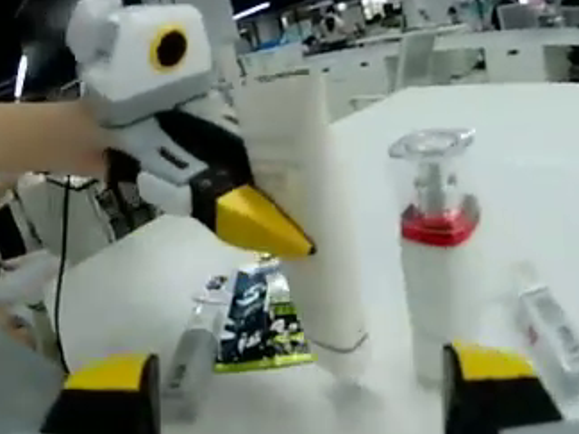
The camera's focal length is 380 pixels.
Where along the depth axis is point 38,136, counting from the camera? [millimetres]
~228 millimetres.
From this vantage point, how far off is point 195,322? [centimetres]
~32.4 centimetres.
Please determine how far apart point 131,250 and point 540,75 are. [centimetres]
~224.7 centimetres.
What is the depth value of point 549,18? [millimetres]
~2730 millimetres.
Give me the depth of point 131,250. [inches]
~22.5 inches.
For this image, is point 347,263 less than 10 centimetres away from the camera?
Nope.
